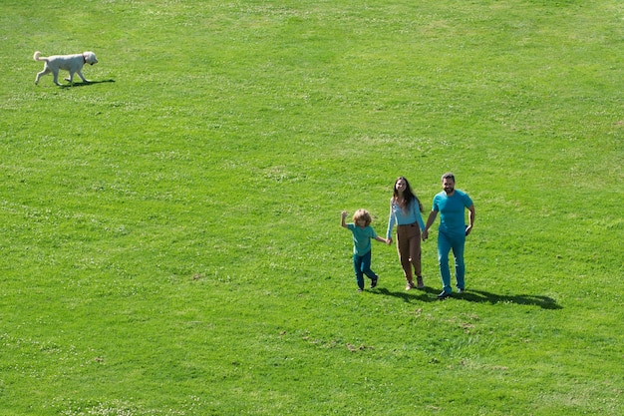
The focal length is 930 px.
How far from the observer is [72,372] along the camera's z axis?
62.0 ft

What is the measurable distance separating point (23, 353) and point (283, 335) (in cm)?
550

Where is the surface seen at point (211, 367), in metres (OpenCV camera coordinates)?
(-2.04, 3.24, 18.94)

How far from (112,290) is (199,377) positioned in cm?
470

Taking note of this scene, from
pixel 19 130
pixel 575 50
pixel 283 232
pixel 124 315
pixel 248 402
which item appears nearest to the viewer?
pixel 248 402

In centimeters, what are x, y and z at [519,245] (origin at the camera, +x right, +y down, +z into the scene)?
(539, 98, 2416)

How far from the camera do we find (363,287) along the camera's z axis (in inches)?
862

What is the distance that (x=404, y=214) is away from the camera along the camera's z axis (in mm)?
21000

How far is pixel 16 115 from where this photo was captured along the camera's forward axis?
3353 centimetres

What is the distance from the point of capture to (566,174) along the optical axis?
28.8 m

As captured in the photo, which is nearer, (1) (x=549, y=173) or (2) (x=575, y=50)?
(1) (x=549, y=173)

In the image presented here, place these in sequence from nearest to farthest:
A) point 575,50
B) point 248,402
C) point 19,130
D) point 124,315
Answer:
point 248,402 → point 124,315 → point 19,130 → point 575,50

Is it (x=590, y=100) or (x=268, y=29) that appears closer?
(x=590, y=100)

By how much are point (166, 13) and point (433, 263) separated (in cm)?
2537

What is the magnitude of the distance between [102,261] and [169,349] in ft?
17.0

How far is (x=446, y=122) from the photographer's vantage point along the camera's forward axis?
1284 inches

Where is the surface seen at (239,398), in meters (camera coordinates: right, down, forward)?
(-1.40, 3.68, 17.98)

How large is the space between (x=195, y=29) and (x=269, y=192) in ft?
54.1

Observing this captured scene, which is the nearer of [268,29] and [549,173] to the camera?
[549,173]

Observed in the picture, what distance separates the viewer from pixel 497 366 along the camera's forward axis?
18.6m

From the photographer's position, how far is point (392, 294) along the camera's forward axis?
2167cm

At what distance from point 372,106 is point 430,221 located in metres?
13.7

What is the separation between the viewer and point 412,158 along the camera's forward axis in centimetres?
3000
